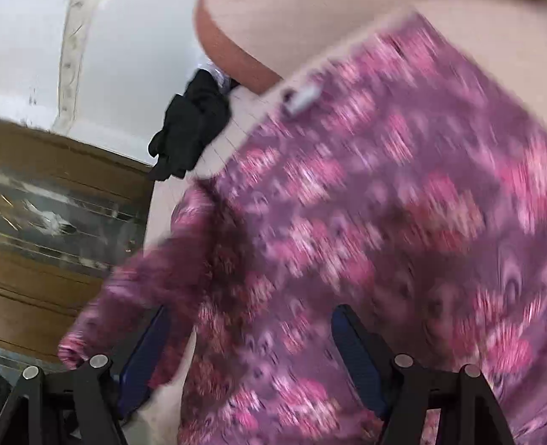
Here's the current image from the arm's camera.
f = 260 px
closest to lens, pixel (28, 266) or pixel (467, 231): pixel (467, 231)
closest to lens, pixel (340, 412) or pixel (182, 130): pixel (340, 412)
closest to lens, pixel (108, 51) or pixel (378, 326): pixel (378, 326)
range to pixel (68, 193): 92 cm
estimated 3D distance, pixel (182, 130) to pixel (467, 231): 54 cm
